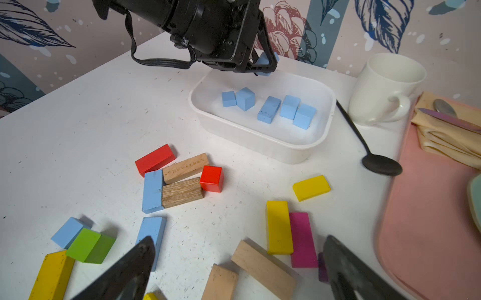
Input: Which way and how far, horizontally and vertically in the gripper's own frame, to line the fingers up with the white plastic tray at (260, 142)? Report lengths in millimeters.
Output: In gripper coordinates, pointing the fingers straight at the white plastic tray at (260, 142) calls for a shift of 32 millimeters right and 22 millimeters down.
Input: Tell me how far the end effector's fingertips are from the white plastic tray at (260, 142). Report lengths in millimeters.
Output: Close to 183 millimeters.
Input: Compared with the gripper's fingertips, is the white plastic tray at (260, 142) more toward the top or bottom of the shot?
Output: The white plastic tray at (260, 142) is closer to the top edge than the gripper's fingertips.
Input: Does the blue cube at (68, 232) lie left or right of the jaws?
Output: Left!
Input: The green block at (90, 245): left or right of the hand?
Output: From what I can see, left.
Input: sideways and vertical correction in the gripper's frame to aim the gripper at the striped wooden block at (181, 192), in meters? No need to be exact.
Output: Move the gripper 0.09 meters left and 0.08 meters down.
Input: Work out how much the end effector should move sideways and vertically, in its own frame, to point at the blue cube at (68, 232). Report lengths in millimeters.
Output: The alignment correction needed for the blue cube at (68, 232) in the tool frame is 234 millimeters left and 111 millimeters down.
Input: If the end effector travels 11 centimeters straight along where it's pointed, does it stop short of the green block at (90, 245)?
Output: No.
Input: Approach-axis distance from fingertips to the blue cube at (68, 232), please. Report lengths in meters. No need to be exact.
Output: Something like 0.09 meters.
